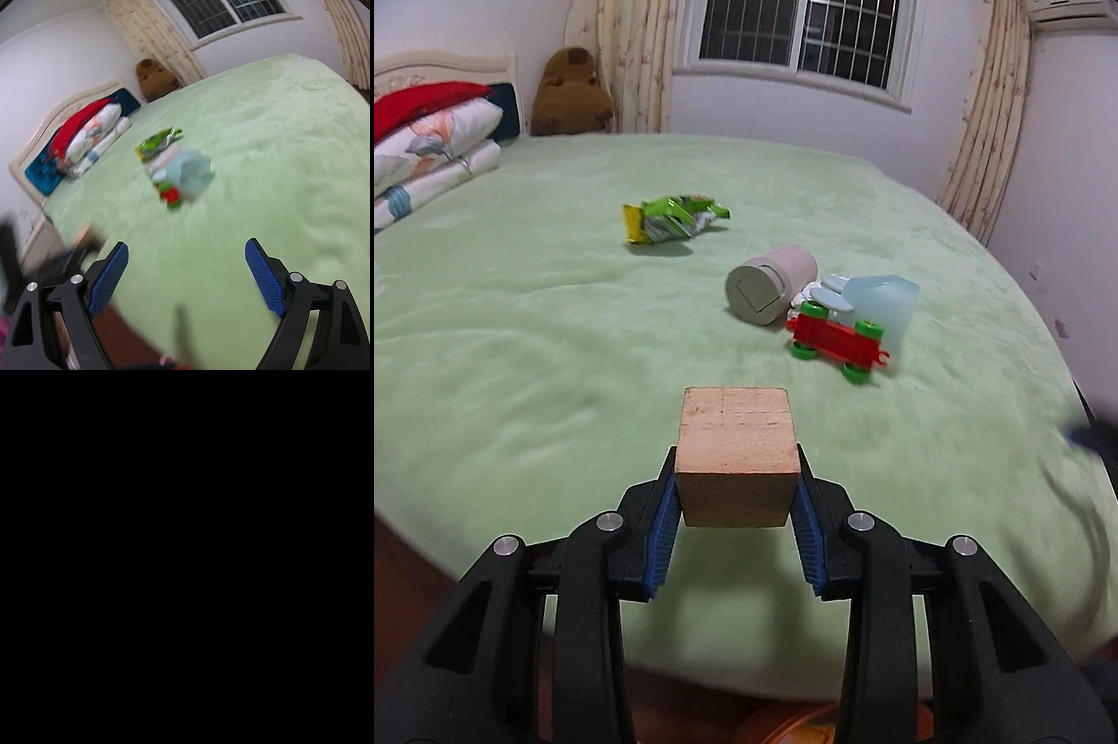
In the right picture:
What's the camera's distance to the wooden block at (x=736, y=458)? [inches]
3.7 inches.
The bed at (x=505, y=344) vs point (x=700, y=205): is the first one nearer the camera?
Yes.
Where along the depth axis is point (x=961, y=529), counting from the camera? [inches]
5.8 inches.
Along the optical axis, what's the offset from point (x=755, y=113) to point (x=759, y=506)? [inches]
-65.7 inches.
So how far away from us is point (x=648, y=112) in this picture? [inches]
66.6 inches.
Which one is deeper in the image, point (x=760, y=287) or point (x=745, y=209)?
Point (x=745, y=209).
